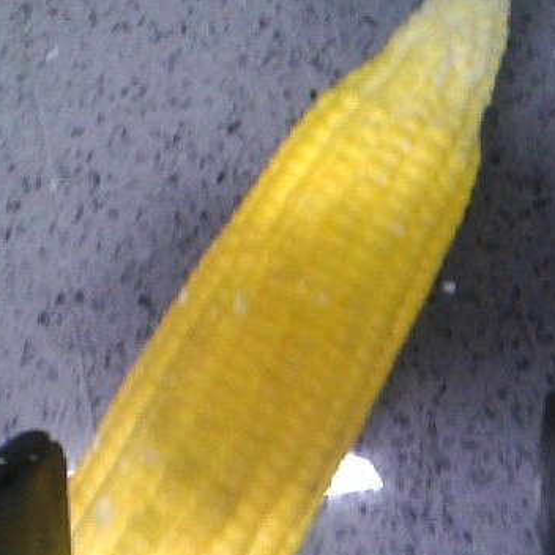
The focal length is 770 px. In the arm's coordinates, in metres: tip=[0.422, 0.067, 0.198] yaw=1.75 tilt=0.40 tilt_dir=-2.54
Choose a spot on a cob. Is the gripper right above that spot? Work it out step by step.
Cob: at (290, 335)
Spot straight below the gripper: (344, 431)
Gap right in the picture ≈ -0.010 m
Gap up in the picture ≈ 0.019 m
Picture right, in the arm's axes = (cos(yaw), sin(yaw)) = (cos(1.75), sin(1.75)) = (-0.178, 0.984)
Picture up, in the arm's axes = (-sin(yaw), cos(yaw)) = (-0.984, -0.178)
Move = gap right × picture right + gap up × picture up = -0.010 × (-0.178, 0.984) + 0.019 × (-0.984, -0.178) = (-0.017, -0.013) m
Goal = tip + move = (0.422, 0.067) + (-0.017, -0.013) = (0.405, 0.054) m
Length of the move = √((-0.017)² + (-0.013)²) = 0.021 m
Lined up (within 0.02 m)? 0.021 ≥ 0.02, so no
